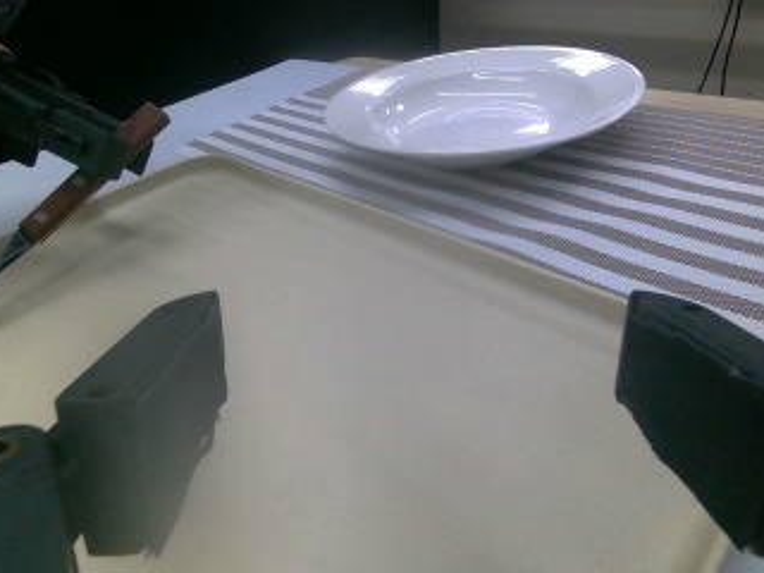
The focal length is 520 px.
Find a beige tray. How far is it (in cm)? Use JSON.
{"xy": [433, 447], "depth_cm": 17.3}
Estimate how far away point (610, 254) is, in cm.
24.6
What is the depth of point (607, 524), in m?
0.144
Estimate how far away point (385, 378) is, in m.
0.200
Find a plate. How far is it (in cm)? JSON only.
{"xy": [471, 108], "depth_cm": 40.2}
